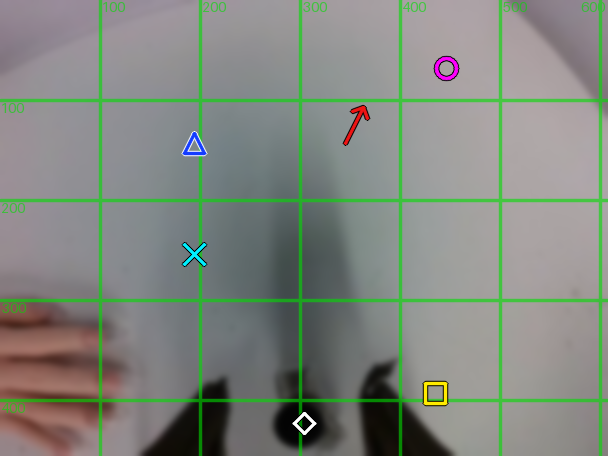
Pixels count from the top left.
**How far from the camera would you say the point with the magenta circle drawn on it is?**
From the lens, the point with the magenta circle drawn on it is about 0.243 m away.

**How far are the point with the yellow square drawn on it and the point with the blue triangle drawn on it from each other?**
Straight-line distance, the point with the yellow square drawn on it to the point with the blue triangle drawn on it: 0.214 m.

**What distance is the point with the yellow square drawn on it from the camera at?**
The range from the camera to the point with the yellow square drawn on it is 0.138 m.

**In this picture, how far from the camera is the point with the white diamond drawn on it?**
From the viewpoint of this photo, the point with the white diamond drawn on it is 0.069 m away.

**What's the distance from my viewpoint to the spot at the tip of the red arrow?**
In this image, the depth of the spot at the tip of the red arrow is roughly 0.223 m.

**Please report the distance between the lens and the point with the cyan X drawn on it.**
The camera sees the point with the cyan X drawn on it at a depth of 0.180 m.

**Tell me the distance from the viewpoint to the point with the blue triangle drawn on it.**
The estimated depth of the point with the blue triangle drawn on it from the camera is 0.217 m.

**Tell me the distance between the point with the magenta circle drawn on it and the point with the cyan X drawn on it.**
The distance separating the point with the magenta circle drawn on it and the point with the cyan X drawn on it is roughly 0.252 m.

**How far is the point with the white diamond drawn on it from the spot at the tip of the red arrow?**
The point with the white diamond drawn on it and the spot at the tip of the red arrow are 0.209 m apart.

